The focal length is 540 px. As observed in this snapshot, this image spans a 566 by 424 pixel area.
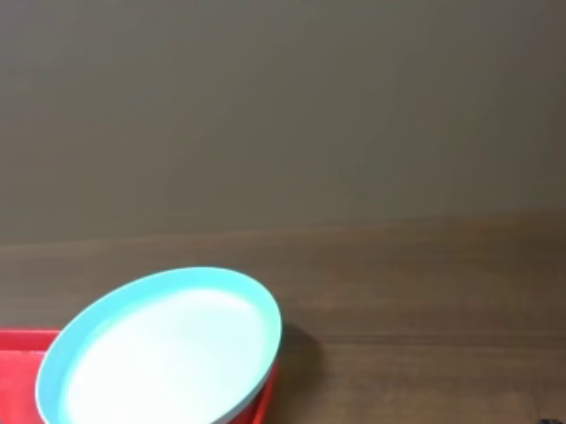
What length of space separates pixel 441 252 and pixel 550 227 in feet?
0.382

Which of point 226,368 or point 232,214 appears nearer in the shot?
point 226,368

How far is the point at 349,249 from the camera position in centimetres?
56.1

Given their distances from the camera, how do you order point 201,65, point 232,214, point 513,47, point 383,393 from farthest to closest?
point 232,214, point 201,65, point 513,47, point 383,393

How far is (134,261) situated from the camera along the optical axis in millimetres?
607

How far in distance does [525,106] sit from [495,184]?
0.280ft

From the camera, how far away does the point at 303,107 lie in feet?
1.927

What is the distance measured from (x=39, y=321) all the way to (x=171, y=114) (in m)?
0.262

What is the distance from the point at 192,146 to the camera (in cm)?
62.4

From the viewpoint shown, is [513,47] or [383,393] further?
[513,47]

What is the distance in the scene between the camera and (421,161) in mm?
591

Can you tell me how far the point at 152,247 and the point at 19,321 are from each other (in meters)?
0.171

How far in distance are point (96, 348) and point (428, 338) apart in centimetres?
26.1

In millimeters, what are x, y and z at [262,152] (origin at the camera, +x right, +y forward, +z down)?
(-23, 614, -66)

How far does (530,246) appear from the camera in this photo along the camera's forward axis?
51.8 cm

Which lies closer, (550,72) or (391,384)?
(391,384)

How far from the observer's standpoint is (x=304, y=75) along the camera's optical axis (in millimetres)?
573

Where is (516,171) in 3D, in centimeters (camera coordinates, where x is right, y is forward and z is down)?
(24.6, 58.0, -4.2)

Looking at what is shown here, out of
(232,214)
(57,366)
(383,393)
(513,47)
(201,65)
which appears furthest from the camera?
(232,214)

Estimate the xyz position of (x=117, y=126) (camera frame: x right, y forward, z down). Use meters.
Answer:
(-0.191, 0.627, -0.099)

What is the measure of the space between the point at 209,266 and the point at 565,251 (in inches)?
13.55

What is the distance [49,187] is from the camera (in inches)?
26.54

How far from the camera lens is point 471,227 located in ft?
1.865
